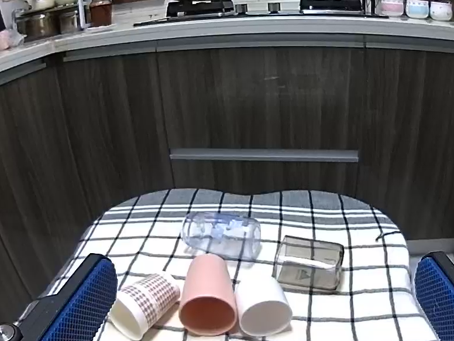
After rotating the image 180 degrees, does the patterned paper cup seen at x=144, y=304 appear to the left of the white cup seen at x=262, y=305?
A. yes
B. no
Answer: B
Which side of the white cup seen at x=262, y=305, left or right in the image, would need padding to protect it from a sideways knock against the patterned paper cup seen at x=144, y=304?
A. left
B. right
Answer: A
